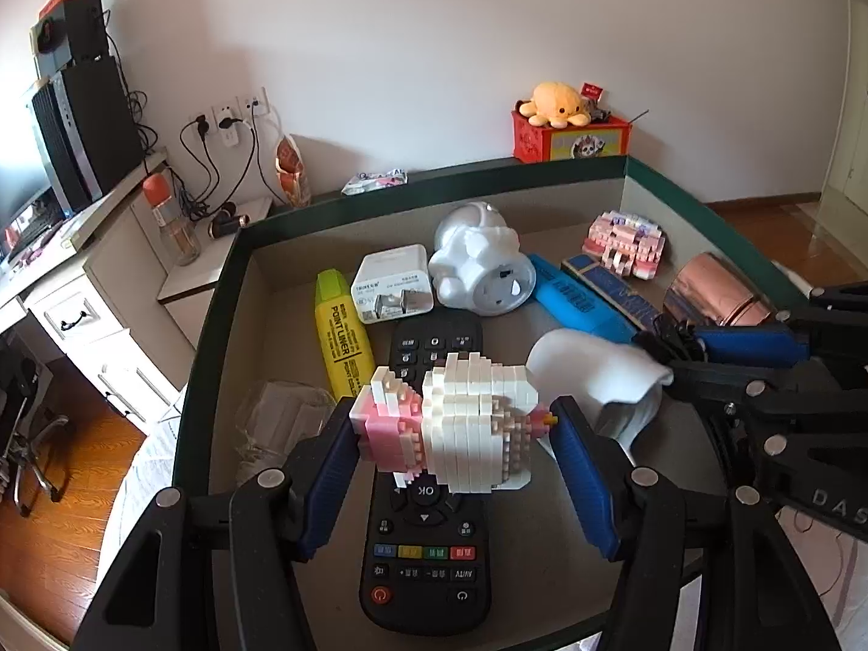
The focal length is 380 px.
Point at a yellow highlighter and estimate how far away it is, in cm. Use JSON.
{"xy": [340, 332], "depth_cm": 18.7}
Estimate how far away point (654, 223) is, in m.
0.231
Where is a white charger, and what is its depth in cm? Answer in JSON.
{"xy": [392, 290], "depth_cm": 18.2}
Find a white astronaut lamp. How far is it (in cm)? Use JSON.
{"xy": [481, 264], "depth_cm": 17.7}
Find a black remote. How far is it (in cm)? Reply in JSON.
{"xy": [428, 520], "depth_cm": 11.5}
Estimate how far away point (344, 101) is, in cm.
92.6
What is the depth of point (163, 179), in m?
0.670
